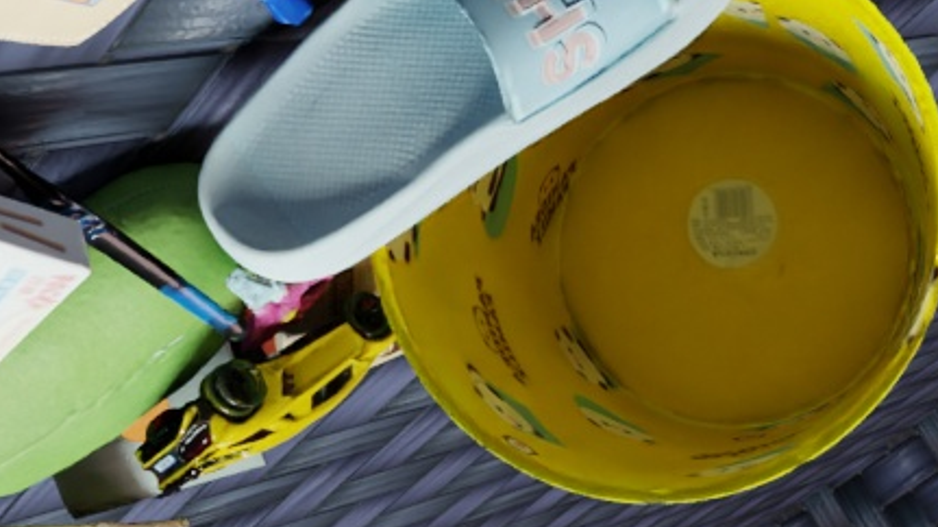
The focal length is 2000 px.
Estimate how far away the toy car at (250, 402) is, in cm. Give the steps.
Endpoints: (147, 478), (385, 312)
Physical size ~ 13.0 cm
Apparent size = sqrt((385 - 147)**2 + (478 - 312)**2) = 290 px
Depth = focal length * physical size / apparent size = 2000 * 13.0 / 290 = 89.7 cm
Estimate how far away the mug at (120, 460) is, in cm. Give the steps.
Endpoints: (58, 494), (235, 355)
Physical size ~ 11.7 cm
Apparent size = sqrt((235 - 58)**2 + (494 - 355)**2) = 225 px
Depth = focal length * physical size / apparent size = 2000 * 11.7 / 225 = 104.0 cm
